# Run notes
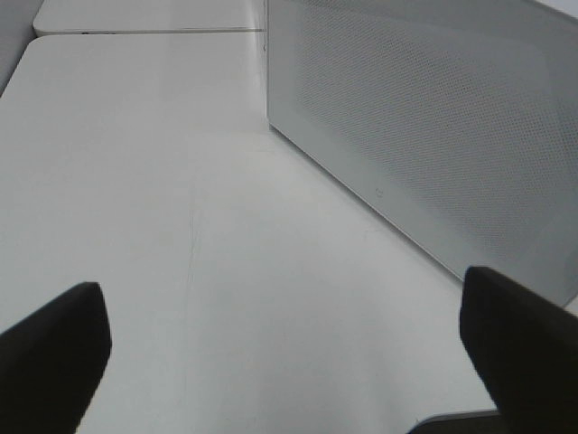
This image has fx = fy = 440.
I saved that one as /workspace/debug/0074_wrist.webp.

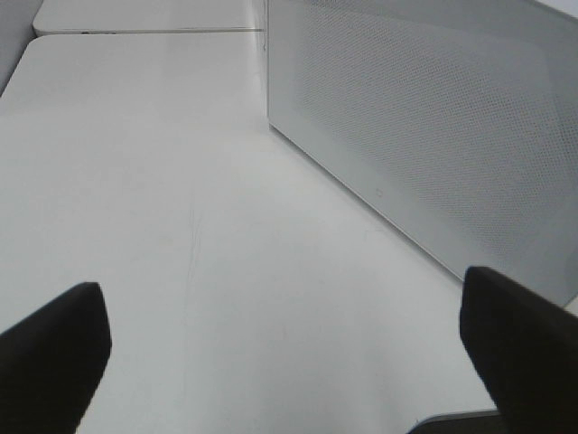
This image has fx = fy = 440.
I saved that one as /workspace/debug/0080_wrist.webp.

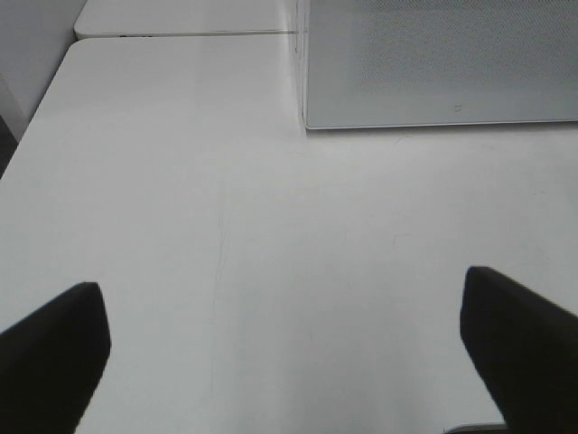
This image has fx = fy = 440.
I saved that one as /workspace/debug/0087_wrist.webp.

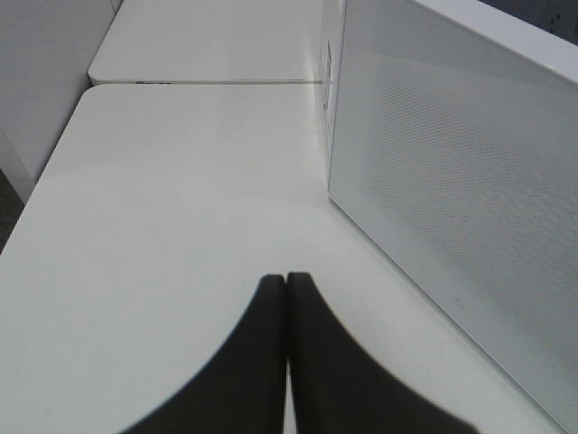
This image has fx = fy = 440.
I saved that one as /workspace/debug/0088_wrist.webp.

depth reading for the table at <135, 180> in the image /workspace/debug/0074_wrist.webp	487mm.
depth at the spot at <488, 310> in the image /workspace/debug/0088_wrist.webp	345mm.
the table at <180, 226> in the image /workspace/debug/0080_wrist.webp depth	447mm.
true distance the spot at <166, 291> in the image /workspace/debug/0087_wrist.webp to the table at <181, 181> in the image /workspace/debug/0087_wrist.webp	134mm.
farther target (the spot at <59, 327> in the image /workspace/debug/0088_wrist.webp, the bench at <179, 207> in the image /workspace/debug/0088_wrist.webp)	The bench at <179, 207> in the image /workspace/debug/0088_wrist.webp.
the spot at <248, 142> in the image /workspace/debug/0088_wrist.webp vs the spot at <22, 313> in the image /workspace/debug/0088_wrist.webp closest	The spot at <22, 313> in the image /workspace/debug/0088_wrist.webp.
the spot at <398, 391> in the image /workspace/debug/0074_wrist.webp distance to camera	347mm.
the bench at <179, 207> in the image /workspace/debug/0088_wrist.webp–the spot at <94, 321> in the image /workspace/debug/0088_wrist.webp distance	143mm.
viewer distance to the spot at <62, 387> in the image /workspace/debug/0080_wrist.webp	98mm.
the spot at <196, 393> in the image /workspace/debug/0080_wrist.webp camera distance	342mm.
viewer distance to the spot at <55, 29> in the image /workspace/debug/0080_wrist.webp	690mm.
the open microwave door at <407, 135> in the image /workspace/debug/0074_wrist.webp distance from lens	374mm.
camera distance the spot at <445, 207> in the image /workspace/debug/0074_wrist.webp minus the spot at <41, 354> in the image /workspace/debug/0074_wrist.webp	288mm.
